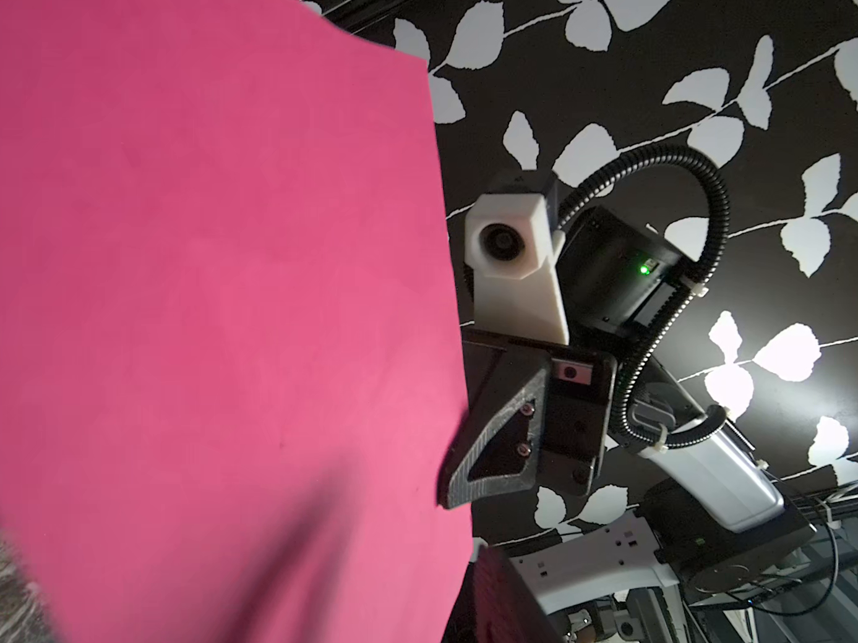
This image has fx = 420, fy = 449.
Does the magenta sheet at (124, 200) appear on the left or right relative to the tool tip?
left

